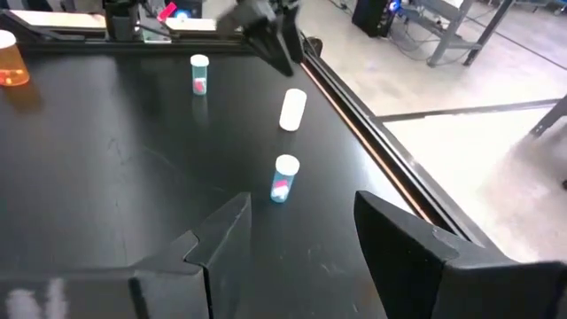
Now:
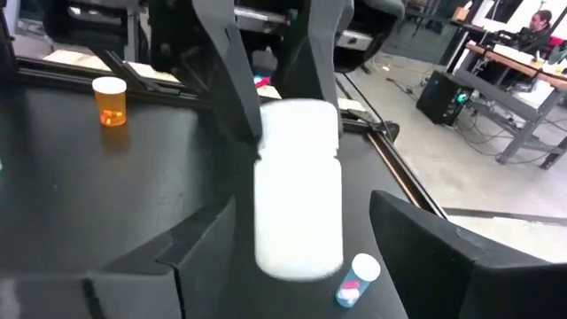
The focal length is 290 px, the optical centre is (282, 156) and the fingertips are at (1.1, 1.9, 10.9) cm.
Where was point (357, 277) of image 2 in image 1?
[281, 175]
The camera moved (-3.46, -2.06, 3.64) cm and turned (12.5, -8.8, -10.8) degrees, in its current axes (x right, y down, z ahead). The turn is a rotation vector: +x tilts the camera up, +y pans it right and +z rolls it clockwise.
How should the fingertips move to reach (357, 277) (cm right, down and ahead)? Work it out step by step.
In image 1: (281, 175)
Lens distortion: small
Without the rotation = (281, 175) rotated by (-12.5, 8.8, 10.8) degrees = (317, 245)
Disparity in x = 317 - 357 = -40 px
Pixels from centre = 317 - 282 = 35 px
Depth = (focal length * move right - pixels from centre * move ahead) / disparity = (290 * (-3.46) - 35 * 3.64) / (-40) = (-1003.4 - 127.4) / (-40) = -1130.8 / (-40) = 28.3 cm
Right of the camera ≈ 7.4 cm
Down from the camera ≈ 11.9 cm
From the fingertips = (right, down, depth) - fingertips = (7.4, 11.9, 28.3) - (1.1, 1.9, 10.9) = (6.3, 10.0, 17.4) cm
If I closed now, would that point be between the fingertips? no
